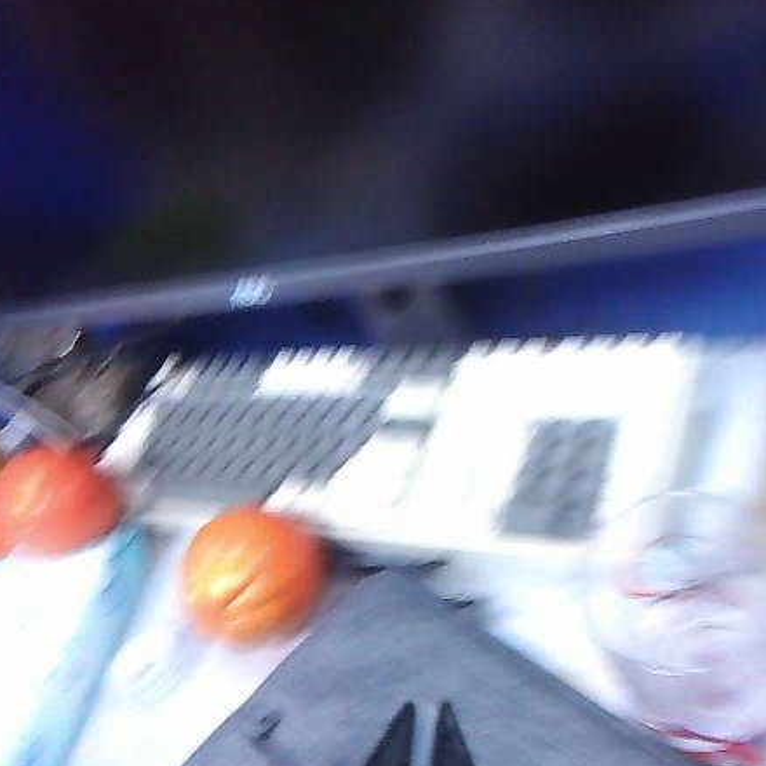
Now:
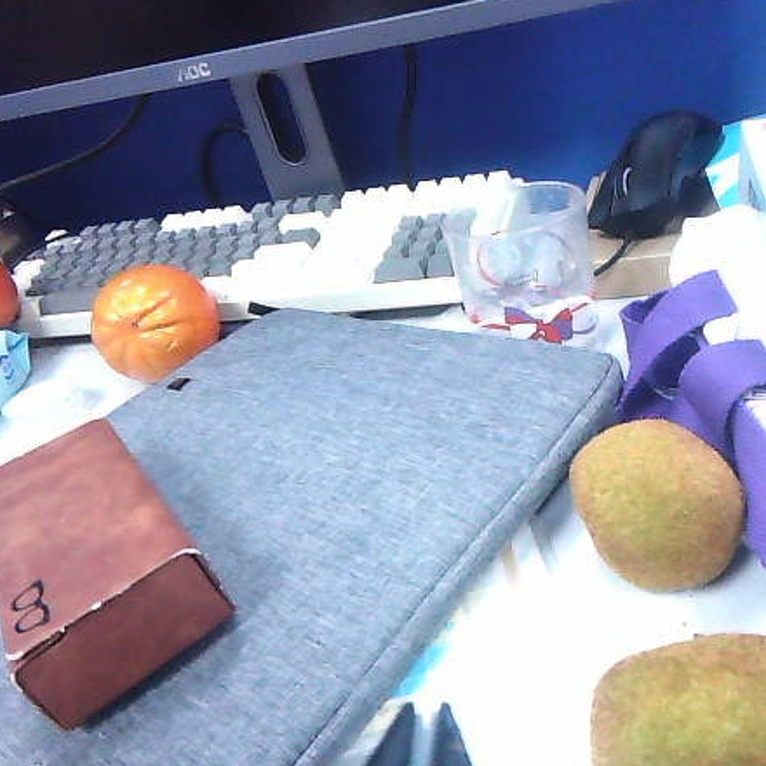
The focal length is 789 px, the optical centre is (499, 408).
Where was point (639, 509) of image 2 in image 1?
out of view
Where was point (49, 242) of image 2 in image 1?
[157, 387]
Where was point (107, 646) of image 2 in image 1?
out of view
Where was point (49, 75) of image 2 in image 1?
[101, 284]
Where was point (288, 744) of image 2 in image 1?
out of view
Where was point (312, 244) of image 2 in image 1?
[427, 443]
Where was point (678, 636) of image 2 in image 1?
out of view
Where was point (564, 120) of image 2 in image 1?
[757, 251]
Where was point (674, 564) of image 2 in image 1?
out of view
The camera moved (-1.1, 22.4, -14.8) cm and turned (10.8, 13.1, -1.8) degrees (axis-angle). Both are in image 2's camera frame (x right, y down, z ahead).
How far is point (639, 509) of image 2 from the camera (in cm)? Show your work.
Same point in image 1: out of view, so can't triangulate
Depth ≈ 27.6 cm
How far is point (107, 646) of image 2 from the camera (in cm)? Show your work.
Same point in image 1: out of view, so can't triangulate
Depth ≈ 25.3 cm
